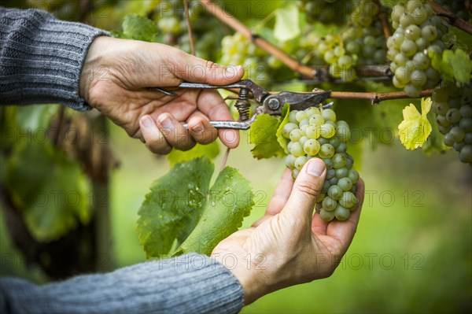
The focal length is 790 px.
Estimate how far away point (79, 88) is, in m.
0.871
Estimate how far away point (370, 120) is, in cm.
89.0
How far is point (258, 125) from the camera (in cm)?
75.1
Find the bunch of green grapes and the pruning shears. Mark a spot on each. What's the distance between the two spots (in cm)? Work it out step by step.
Bunch of green grapes: at (333, 153), depth ~ 71.3 cm
Pruning shears: at (260, 98), depth ~ 77.3 cm
Difference across the image ~ 8.3 cm
Depth difference = 77.3 - 71.3 = 6.0 cm
Total distance = sqrt(difference across the image**2 + depth difference**2) = sqrt(8.3**2 + 6.0**2) = 10.2 cm
